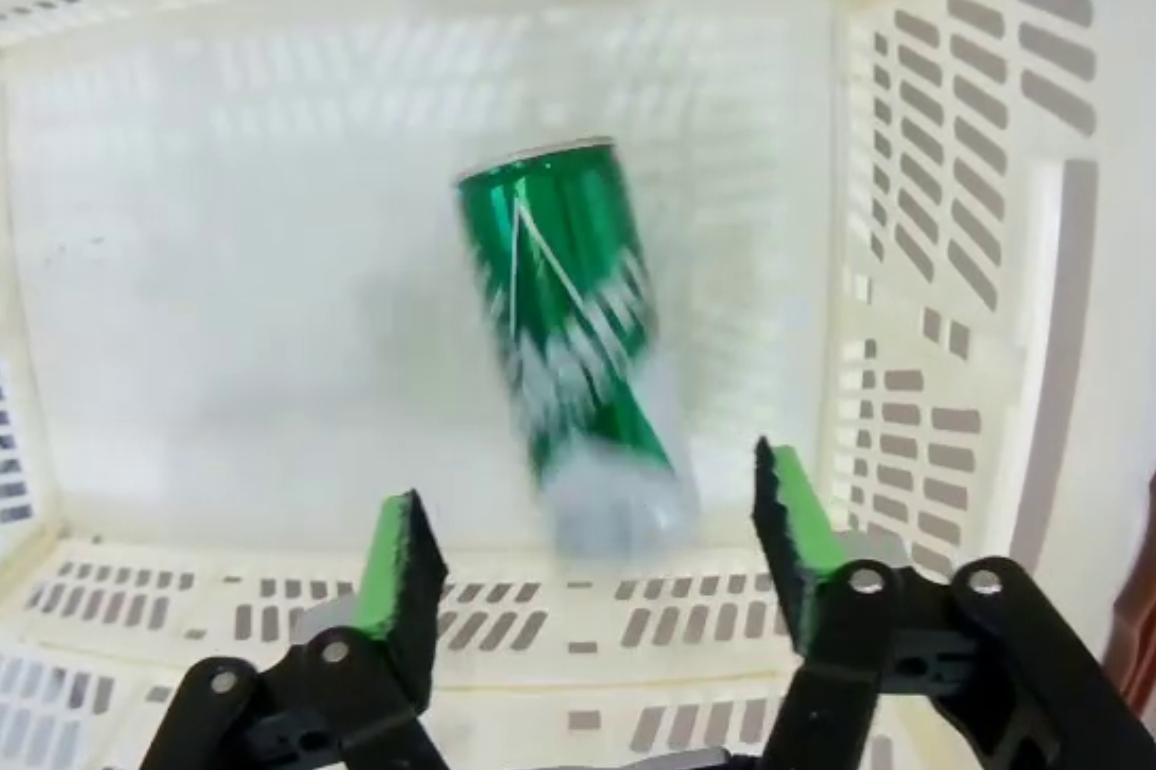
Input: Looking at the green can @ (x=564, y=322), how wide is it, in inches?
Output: 2.1 in.
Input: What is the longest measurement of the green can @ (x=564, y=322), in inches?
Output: 5.6 in.
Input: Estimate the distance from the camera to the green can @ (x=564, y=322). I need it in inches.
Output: 9.7 in.
